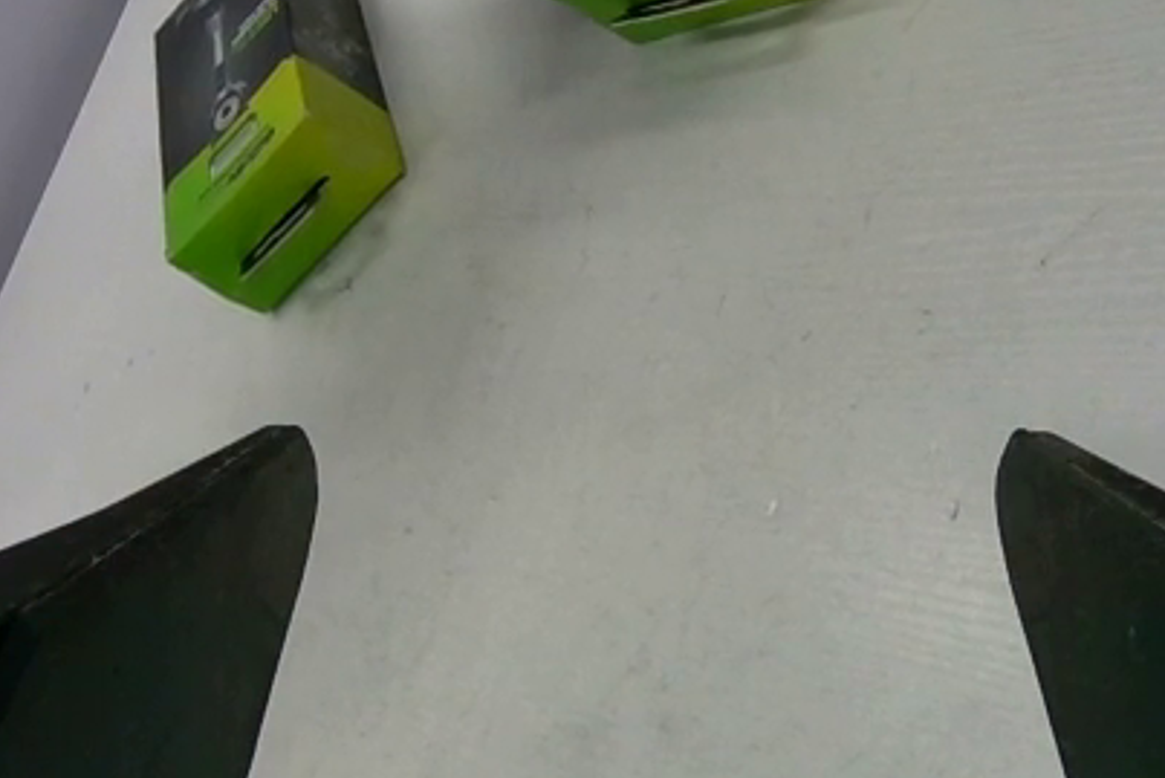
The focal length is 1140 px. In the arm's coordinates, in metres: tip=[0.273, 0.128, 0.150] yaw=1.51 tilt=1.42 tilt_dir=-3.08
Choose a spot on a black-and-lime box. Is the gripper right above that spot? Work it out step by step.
Black-and-lime box: at (278, 143)
Going straight down, the gripper lands at: (1069, 637)
Offset right in the image ≈ -0.270 m
Offset up in the image ≈ 0.226 m
Image right, in the arm's axes = (cos(yaw), sin(yaw)) = (cos(1.51), sin(1.51)) = (0.061, 0.998)
Image up, in the arm's axes = (-sin(yaw), cos(yaw)) = (-0.998, 0.061)
Move = offset right × image right + offset up × image up = -0.270 × (0.061, 0.998) + 0.226 × (-0.998, 0.061) = (-0.242, -0.256) m
Target = tip + move = (0.273, 0.128) + (-0.242, -0.256) = (0.031, -0.128) m
Distance to move = √((-0.242)² + (-0.256)²) = 0.352 m
Lined up (within 0.02 m)? 0.352 ≥ 0.02, so no
